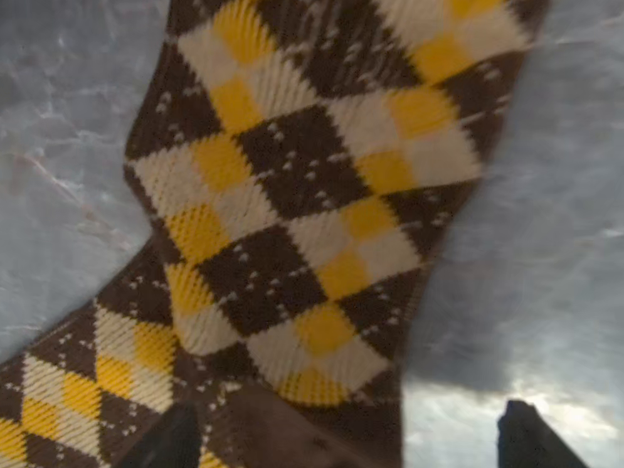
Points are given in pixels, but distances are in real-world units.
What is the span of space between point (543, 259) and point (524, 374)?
0.029 meters

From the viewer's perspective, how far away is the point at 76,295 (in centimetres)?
12.9

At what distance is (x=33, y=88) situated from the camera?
115 mm

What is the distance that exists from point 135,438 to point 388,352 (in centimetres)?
7.6

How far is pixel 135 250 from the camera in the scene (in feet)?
0.398

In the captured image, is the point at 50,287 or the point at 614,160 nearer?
the point at 614,160

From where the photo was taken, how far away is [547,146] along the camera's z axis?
9.5cm

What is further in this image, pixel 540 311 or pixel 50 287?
pixel 50 287

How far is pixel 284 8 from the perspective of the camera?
8.9 centimetres

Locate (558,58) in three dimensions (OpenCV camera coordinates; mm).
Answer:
(56, -37, 89)

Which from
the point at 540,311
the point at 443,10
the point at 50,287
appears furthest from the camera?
the point at 50,287

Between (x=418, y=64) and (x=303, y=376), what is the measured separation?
0.248ft

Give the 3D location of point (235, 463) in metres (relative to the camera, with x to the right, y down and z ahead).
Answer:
(-0.020, 0.057, 0.122)

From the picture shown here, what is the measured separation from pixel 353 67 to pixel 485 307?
0.065 metres

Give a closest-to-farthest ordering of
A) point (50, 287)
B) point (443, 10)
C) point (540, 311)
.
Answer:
point (443, 10) < point (540, 311) < point (50, 287)

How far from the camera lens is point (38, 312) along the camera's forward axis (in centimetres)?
13.3

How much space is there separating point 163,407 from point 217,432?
1.7 centimetres

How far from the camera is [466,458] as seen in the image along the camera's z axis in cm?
11.9

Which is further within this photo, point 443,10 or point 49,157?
point 49,157

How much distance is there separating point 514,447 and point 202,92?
99mm

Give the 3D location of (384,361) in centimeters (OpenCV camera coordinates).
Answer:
(1.9, 3.0, 10.9)

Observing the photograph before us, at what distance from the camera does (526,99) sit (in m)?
0.093

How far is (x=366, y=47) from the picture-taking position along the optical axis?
0.089m
